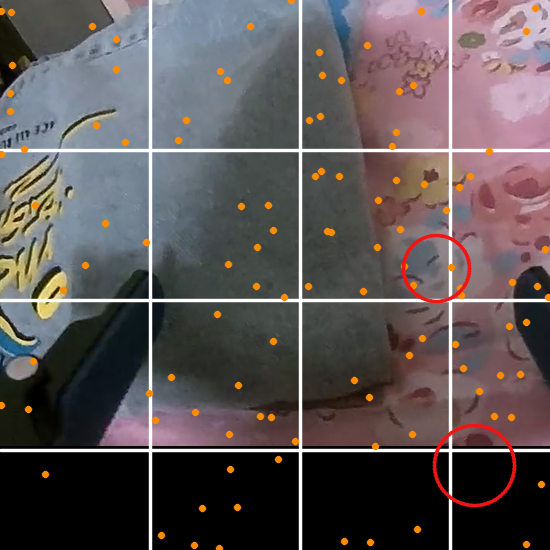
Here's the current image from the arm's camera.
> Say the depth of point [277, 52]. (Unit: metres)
0.176 meters
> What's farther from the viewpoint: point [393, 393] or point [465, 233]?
point [465, 233]
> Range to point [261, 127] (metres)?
0.159 meters
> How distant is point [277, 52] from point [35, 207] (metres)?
0.132 meters
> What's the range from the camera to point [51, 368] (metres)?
0.078 meters
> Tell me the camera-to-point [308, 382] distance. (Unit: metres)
0.125 meters
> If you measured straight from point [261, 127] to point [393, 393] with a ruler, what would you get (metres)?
0.096 meters
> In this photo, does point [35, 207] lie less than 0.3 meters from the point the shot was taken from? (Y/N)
Y
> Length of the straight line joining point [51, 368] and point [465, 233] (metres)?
0.123 meters
